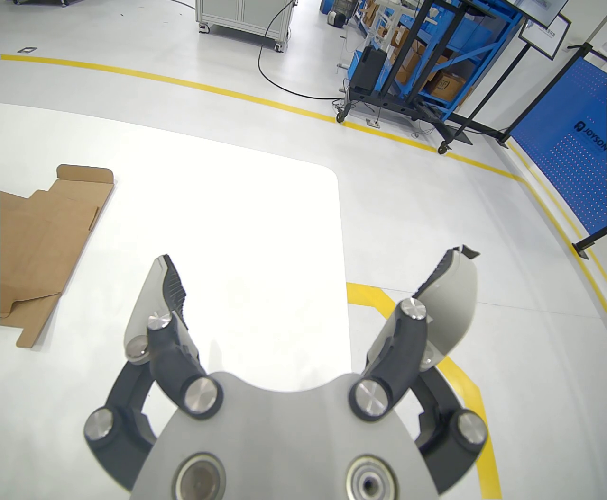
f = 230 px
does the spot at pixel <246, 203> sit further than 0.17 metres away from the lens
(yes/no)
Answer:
yes
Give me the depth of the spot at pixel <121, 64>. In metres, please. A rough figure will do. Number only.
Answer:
1.7
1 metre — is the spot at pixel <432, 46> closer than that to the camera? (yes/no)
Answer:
no
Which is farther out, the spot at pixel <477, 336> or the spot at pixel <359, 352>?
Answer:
spot at pixel <477, 336>
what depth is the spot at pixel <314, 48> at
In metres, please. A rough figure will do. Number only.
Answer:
2.8
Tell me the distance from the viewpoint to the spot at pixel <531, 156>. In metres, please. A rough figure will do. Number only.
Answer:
2.3
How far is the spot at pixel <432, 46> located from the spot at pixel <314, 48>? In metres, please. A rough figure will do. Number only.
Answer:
1.5
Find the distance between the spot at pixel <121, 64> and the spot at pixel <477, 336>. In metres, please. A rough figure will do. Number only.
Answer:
3.0
